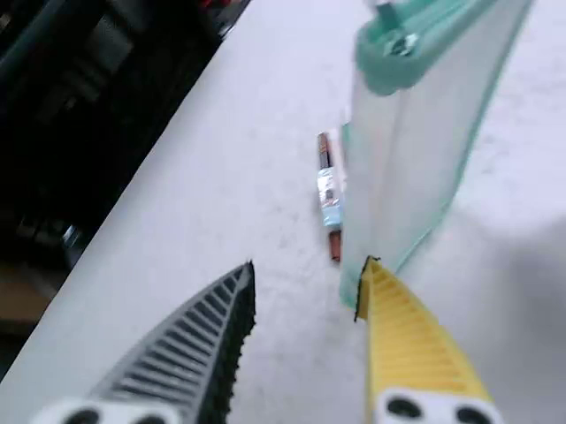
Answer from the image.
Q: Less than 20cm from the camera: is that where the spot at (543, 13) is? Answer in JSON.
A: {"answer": false}
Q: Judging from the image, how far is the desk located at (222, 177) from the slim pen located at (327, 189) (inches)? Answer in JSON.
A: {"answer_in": 6.0}
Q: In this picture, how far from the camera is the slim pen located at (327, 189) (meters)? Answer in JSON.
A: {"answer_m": 0.375}
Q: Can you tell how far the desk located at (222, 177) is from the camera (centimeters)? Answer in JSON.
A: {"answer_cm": 47.3}
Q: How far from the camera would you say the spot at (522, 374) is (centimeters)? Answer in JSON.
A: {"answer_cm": 26.5}
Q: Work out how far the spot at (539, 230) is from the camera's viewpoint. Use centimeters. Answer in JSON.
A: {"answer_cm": 29.4}
